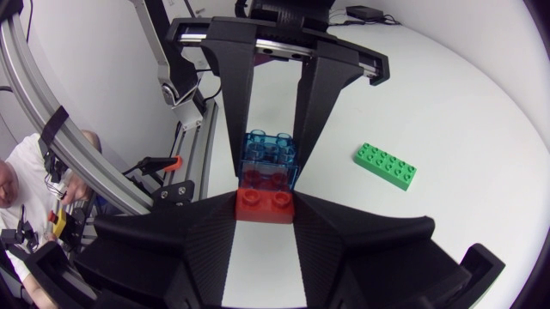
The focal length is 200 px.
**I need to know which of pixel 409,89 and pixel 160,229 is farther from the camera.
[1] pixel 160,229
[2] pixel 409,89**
2

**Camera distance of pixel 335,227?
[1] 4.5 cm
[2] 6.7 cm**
1

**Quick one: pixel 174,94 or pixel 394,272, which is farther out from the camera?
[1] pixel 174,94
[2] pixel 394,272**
1

